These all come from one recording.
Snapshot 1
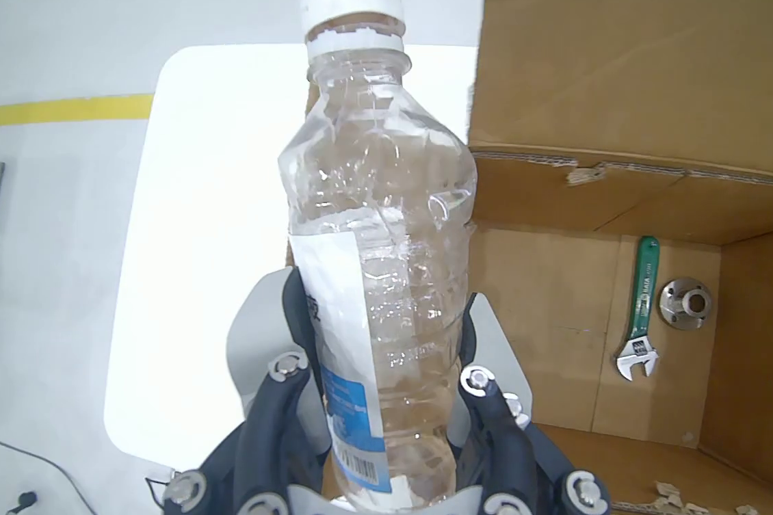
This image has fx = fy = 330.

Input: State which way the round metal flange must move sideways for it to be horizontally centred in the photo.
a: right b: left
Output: b
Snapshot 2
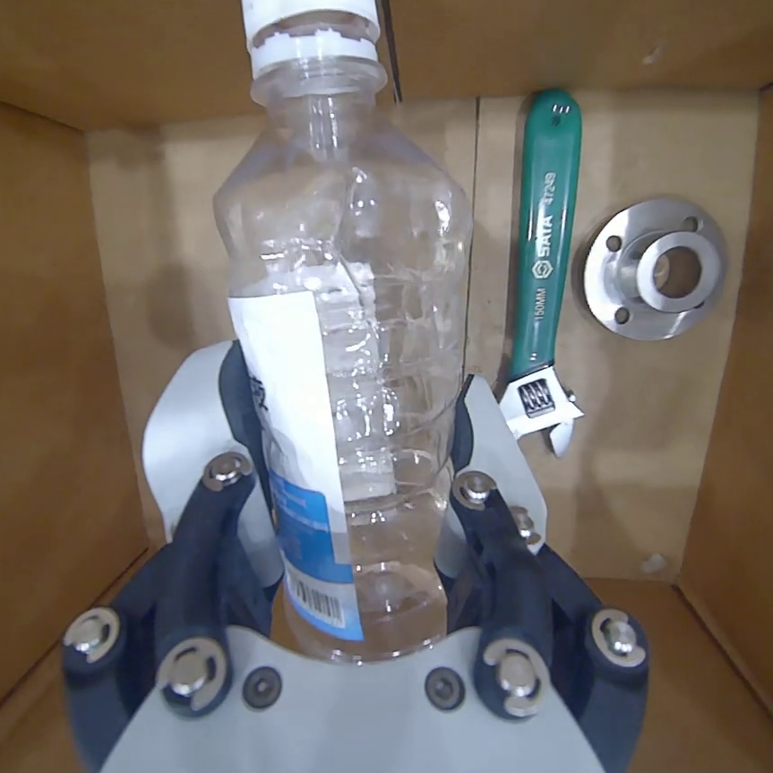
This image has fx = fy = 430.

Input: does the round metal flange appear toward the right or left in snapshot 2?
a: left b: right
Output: b
